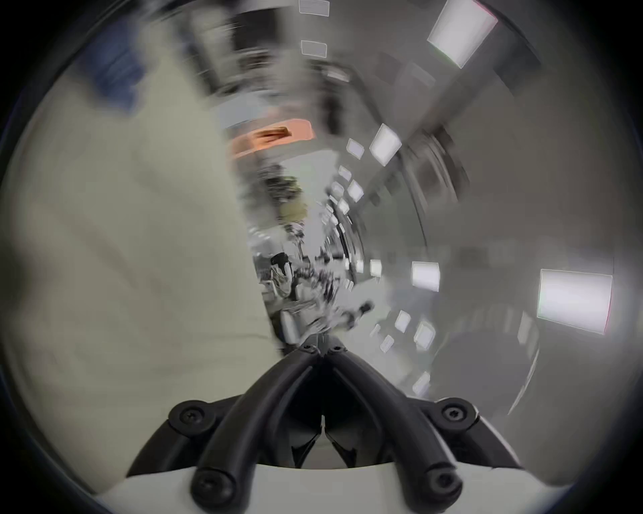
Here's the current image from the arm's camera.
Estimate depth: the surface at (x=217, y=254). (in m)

The surface at (x=217, y=254) sits about 0.601m away.

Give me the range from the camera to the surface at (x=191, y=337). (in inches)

The surface at (x=191, y=337) sits about 14.1in away.

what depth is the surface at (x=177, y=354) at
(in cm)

Around 28.8cm.

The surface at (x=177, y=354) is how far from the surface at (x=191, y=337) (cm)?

About 7.1cm.

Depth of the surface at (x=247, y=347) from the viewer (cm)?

It's 73.3cm away.

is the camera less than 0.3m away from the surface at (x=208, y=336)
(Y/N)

N

